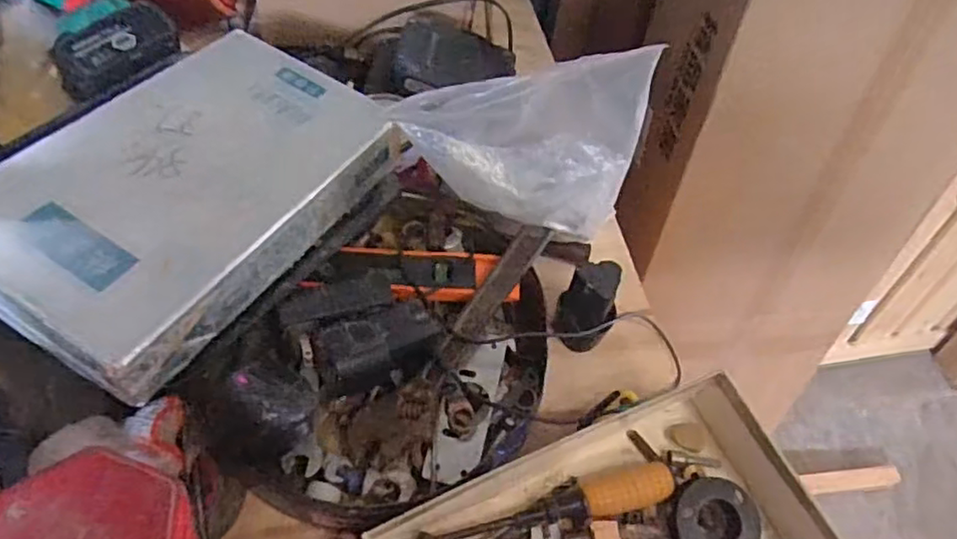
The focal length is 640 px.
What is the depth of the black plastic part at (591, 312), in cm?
54.1
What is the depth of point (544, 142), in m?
0.472
